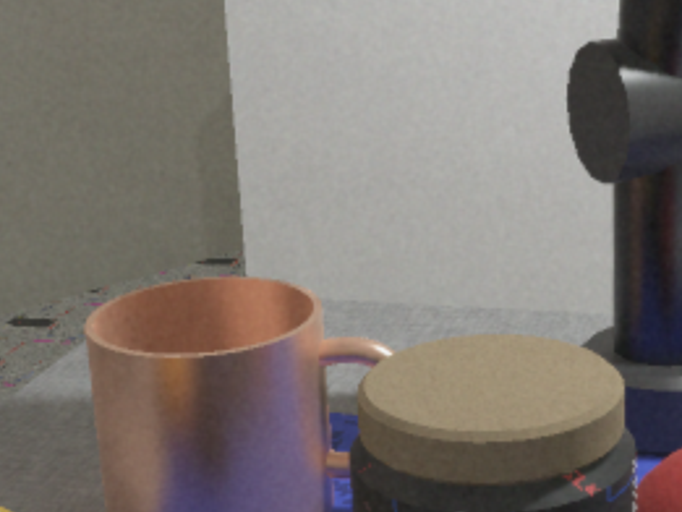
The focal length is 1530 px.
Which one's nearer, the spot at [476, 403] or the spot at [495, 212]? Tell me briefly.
Looks like the spot at [476, 403].
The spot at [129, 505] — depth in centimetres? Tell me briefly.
Estimated at 56.3 centimeters.
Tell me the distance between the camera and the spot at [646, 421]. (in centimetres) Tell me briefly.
Depth: 60.9 centimeters.
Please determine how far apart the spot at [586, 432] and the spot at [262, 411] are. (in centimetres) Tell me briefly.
It comes to 18.8 centimeters.
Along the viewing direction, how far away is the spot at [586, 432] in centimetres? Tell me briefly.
Its depth is about 38.1 centimeters.
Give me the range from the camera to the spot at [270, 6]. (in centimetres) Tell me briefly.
About 96.7 centimeters from the camera.
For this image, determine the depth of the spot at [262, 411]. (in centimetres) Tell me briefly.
Its depth is about 54.6 centimeters.
